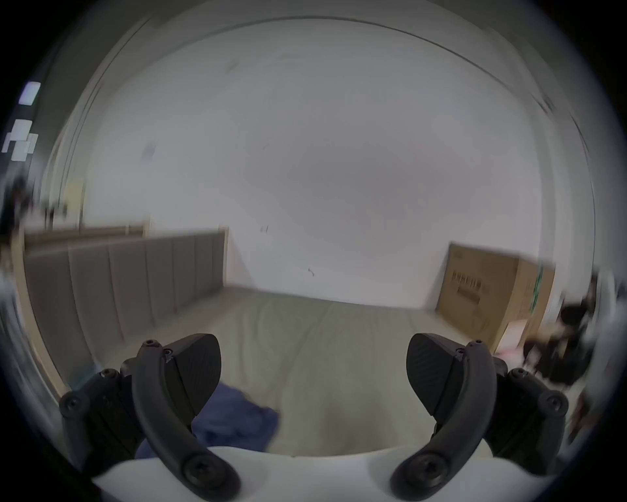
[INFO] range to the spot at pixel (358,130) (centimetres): 101.3
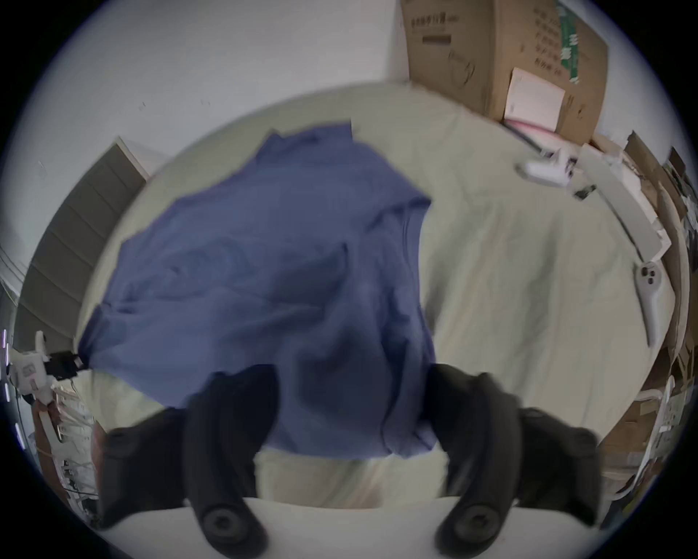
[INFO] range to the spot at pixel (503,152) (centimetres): 23.7
